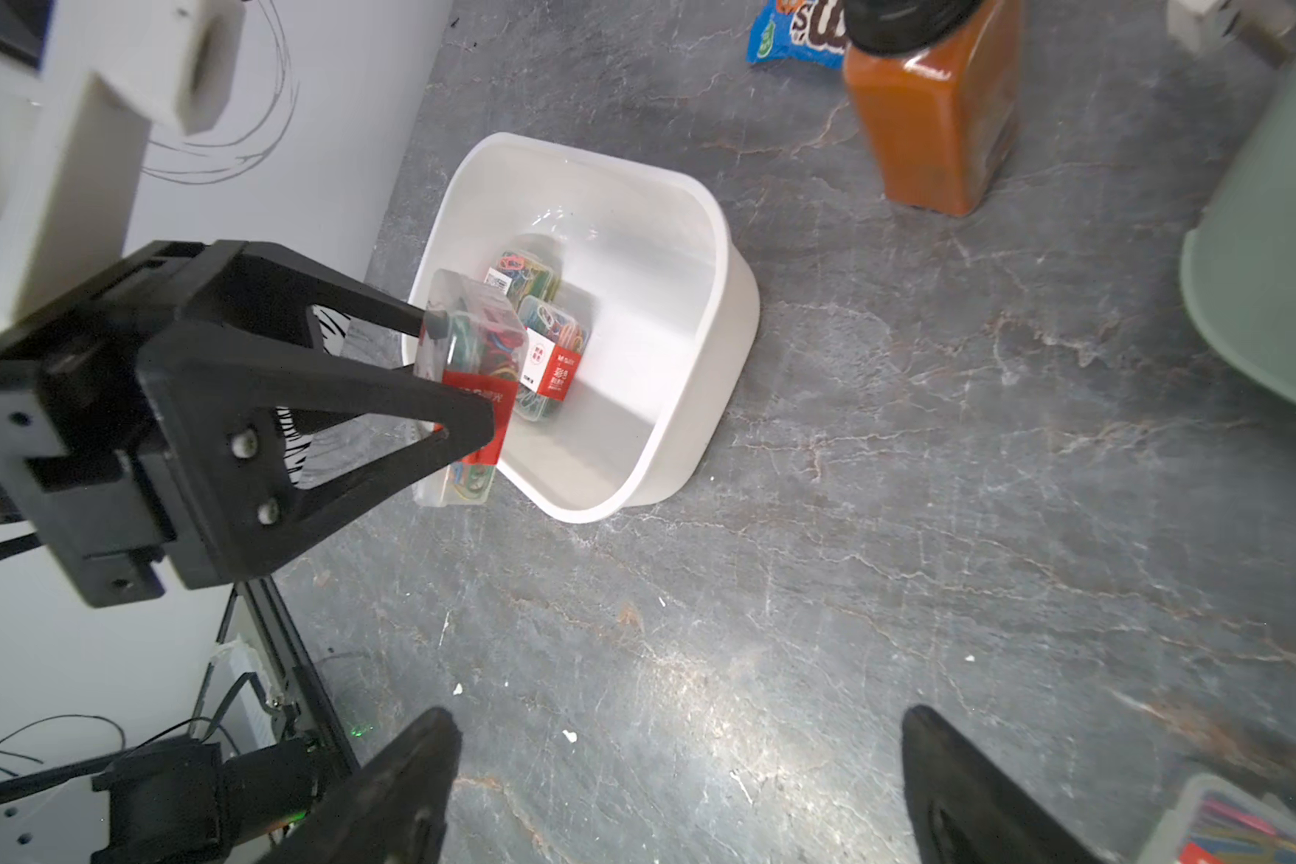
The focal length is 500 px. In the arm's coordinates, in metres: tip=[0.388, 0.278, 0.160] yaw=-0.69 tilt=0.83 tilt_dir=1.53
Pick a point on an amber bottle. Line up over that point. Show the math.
Amber bottle: pixel (933, 53)
Where the gripper would land: (870, 613)
Error right in the picture ≈ 0.048 m
Error up in the picture ≈ 0.165 m
Picture right, in the arm's axes = (cos(yaw), sin(yaw)) = (cos(-0.69), sin(-0.69)) = (0.771, -0.637)
Picture up, in the arm's axes = (-sin(yaw), cos(yaw)) = (0.637, 0.771)
Move = error right · picture right + error up · picture up = 0.048 · (0.771, -0.637) + 0.165 · (0.637, 0.771) = (0.142, 0.097) m
New position = tip + move = (0.388, 0.278) + (0.142, 0.097) = (0.530, 0.375) m
Length of the move = √(0.142² + 0.097²) = 0.172 m
Lined up already (within 0.02 m)? 0.172 ≥ 0.02, so no
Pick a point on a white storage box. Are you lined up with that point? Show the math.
White storage box: pixel (658, 278)
Where the gripper would land: (870, 613)
Error right in the picture ≈ -0.116 m
Error up in the picture ≈ 0.177 m
Picture right, in the arm's axes = (cos(yaw), sin(yaw)) = (cos(-0.69), sin(-0.69)) = (0.771, -0.637)
Picture up, in the arm's axes = (-sin(yaw), cos(yaw)) = (0.637, 0.771)
Move = error right · picture right + error up · picture up = -0.116 · (0.771, -0.637) + 0.177 · (0.637, 0.771) = (0.023, 0.210) m
New position = tip + move = (0.388, 0.278) + (0.023, 0.210) = (0.411, 0.488) m
Length of the move = √(0.023² + 0.210²) = 0.211 m
Lined up (within 0.02 m)? 0.211 ≥ 0.02, so no
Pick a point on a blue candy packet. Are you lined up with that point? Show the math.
Blue candy packet: pixel (800, 32)
Where the gripper would land: (870, 613)
Error right in the picture ≈ -0.015 m
Error up in the picture ≈ 0.271 m
Picture right, in the arm's axes = (cos(yaw), sin(yaw)) = (cos(-0.69), sin(-0.69)) = (0.771, -0.637)
Picture up, in the arm's axes = (-sin(yaw), cos(yaw)) = (0.637, 0.771)
Move = error right · picture right + error up · picture up = -0.015 · (0.771, -0.637) + 0.271 · (0.637, 0.771) = (0.161, 0.218) m
New position = tip + move = (0.388, 0.278) + (0.161, 0.218) = (0.549, 0.496) m
Length of the move = √(0.161² + 0.218²) = 0.271 m
Lined up (within 0.02 m)? 0.271 ≥ 0.02, so no
